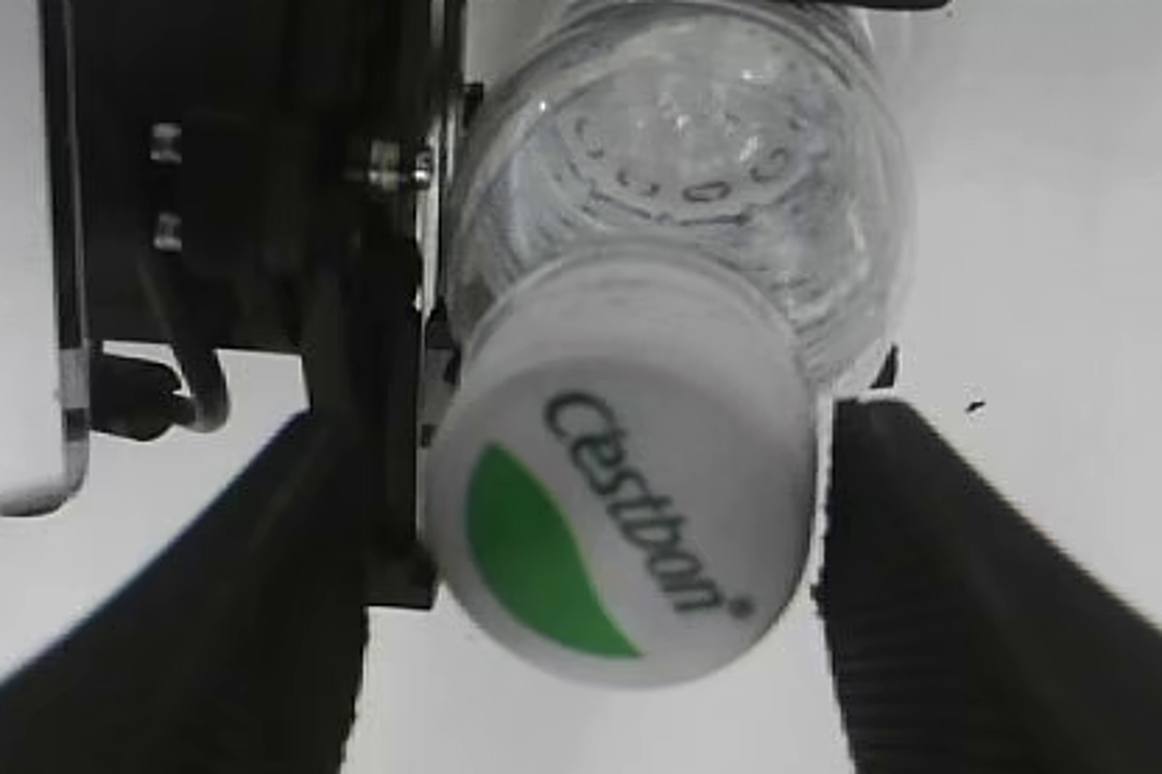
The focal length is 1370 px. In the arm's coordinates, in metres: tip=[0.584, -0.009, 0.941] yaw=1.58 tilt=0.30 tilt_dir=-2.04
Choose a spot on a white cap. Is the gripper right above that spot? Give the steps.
White cap: at (613, 504)
Where the gripper would land: (599, 507)
Gap right in the picture ≈ 0.004 m
Gap up in the picture ≈ 0.008 m
Picture right, in the arm's axes = (cos(yaw), sin(yaw)) = (cos(1.58), sin(1.58)) = (-0.009, 1.000)
Picture up, in the arm's axes = (-sin(yaw), cos(yaw)) = (-1.000, -0.009)
Move = gap right × picture right + gap up × picture up = 0.004 × (-0.009, 1.000) + 0.008 × (-1.000, -0.009) = (-0.008, 0.004) m
New position = tip + move = (0.584, -0.009) + (-0.008, 0.004) = (0.576, -0.005) m
Length of the move = √((-0.008)² + 0.004²) = 0.009 m
Lined up (within 0.02 m)? 0.009 < 0.02, so yes
